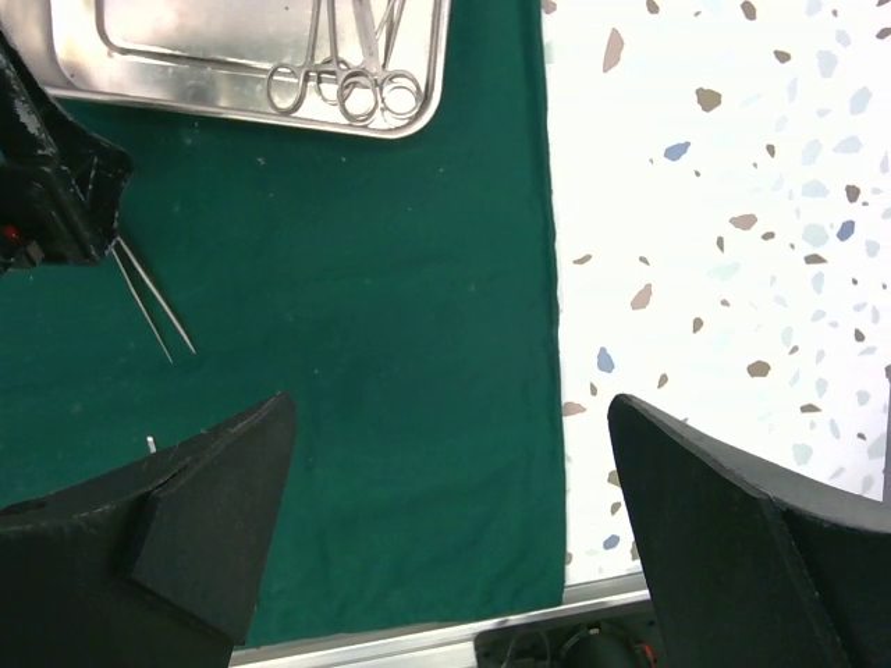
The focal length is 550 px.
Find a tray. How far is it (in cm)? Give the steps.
Location: (196, 56)
Endpoints: (60, 68), (442, 68)
Size in pixels = 442 - 60 = 382 px
Physical size ≈ 23.2 cm
Distance = focal length * physical size / size in pixels = 550 * 23.2 / 382 = 33.4 cm
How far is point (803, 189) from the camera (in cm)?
38.8
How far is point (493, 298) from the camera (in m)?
0.39
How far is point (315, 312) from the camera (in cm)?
37.7
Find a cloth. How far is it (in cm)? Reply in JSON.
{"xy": [366, 277], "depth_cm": 37.4}
